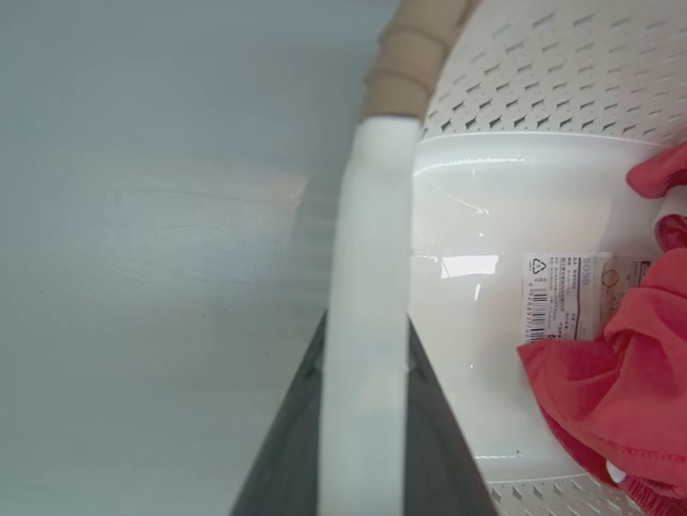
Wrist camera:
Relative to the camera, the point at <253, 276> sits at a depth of twenty-one centimetres.
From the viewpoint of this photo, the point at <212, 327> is twenty-one centimetres away.
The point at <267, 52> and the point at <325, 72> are three centimetres apart.
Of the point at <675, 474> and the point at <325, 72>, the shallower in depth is the point at <675, 474>.
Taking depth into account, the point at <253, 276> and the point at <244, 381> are five centimetres apart.
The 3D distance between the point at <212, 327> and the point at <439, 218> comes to twelve centimetres.
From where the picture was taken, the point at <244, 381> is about twenty-one centimetres away.
